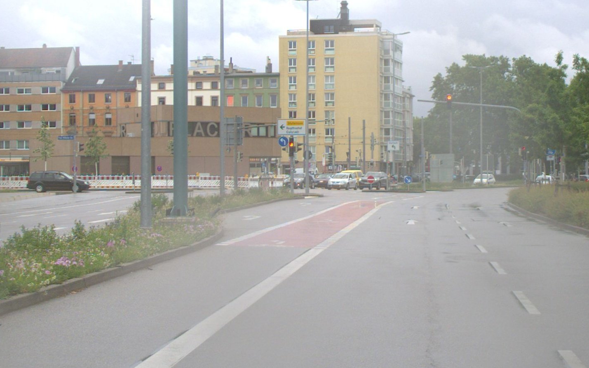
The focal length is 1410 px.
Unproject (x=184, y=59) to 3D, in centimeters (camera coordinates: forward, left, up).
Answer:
(3198, 251, 281)

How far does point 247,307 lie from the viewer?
14692mm

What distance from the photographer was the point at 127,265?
1873 centimetres

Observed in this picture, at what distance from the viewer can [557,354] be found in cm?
1155

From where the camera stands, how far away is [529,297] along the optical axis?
16.9 metres

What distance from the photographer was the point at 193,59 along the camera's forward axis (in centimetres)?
3196

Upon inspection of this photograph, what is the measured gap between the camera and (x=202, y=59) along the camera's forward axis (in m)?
32.1

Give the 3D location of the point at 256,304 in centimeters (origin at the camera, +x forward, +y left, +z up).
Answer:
(1504, 41, -127)

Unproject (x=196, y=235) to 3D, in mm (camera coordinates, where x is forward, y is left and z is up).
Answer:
(25612, 1781, -926)

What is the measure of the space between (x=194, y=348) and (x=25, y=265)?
192 inches

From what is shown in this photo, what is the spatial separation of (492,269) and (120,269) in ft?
21.0

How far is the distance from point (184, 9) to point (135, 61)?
1607 mm

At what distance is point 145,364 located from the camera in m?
10.4

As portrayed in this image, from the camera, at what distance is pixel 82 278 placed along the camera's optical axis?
653 inches

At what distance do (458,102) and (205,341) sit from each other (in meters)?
68.8

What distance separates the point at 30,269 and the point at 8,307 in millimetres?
2362

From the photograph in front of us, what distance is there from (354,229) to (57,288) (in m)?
20.8

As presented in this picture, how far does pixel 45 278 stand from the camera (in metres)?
14.7
